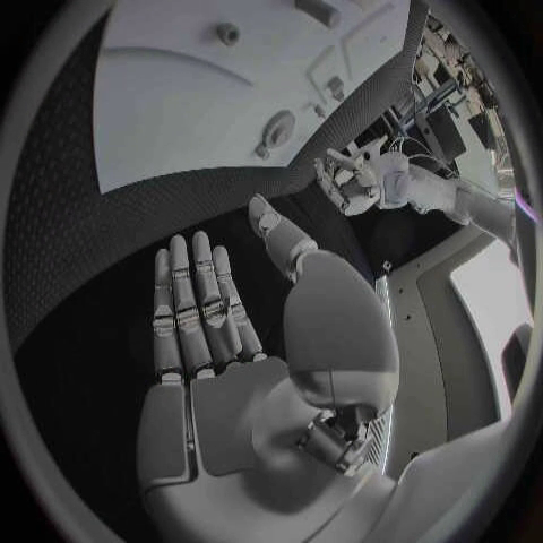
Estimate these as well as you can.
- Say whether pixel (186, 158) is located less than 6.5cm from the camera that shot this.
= nope
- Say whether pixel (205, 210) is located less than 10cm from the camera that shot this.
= nope
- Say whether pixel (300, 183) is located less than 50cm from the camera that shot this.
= nope
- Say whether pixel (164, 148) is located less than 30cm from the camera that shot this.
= yep
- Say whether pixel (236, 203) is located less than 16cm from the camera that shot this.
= nope
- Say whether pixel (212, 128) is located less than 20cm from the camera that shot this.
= yep
